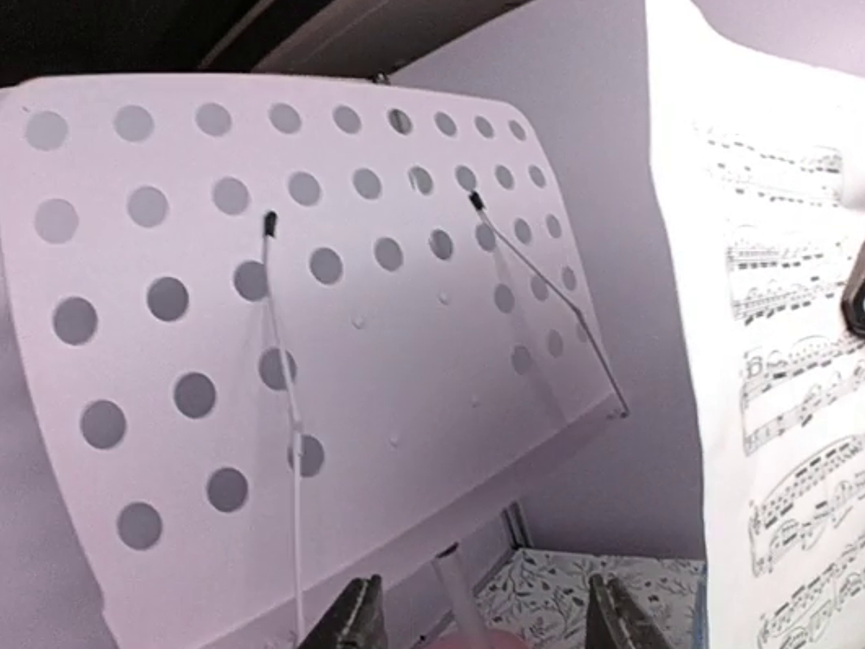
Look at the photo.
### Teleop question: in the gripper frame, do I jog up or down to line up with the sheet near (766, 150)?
For pointing at the sheet near (766, 150), the required vertical shift in the end effector's frame is up.

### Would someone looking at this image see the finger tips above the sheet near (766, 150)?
No.

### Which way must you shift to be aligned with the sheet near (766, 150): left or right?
With respect to the fingers, the sheet near (766, 150) is located on the right.

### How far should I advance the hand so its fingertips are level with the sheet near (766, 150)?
Measured along the approach axis, the fingertips are short of the sheet near (766, 150) by 16.8 cm.

